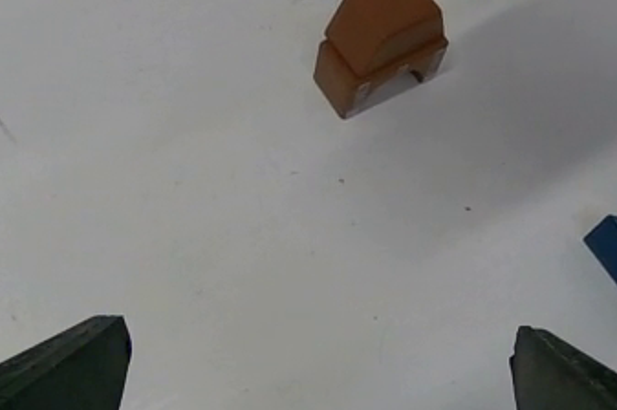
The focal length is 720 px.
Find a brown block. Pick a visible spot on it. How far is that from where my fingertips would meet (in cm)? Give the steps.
Where the fingertips would meet: pixel (314, 339), depth ≈ 14.9 cm
Brown block: pixel (387, 33), depth ≈ 32.1 cm
Ahead = object depth - fingertip depth = 32.1 - 14.9 = 17.2 cm
Right of the fingertips ≈ 2.5 cm
Down from the fingertips ≈ -11.7 cm
Distance = √(ahead² + right² + down²) = √(17.2² + 2.5² + (-11.7)²) = 21.0 cm
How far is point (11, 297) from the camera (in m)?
0.306
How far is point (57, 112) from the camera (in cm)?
34.1
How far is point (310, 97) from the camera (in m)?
0.366
